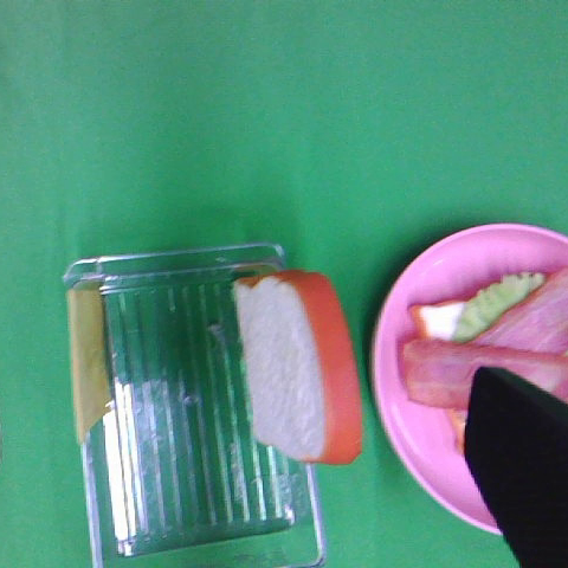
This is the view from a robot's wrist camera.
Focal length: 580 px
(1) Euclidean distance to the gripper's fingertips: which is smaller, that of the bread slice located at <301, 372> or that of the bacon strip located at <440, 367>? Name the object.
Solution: The bread slice.
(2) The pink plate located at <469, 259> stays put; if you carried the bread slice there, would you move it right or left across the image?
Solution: Right.
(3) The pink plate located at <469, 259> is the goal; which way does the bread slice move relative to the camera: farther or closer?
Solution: Farther.
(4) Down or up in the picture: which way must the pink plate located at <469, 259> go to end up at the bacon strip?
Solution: Down.
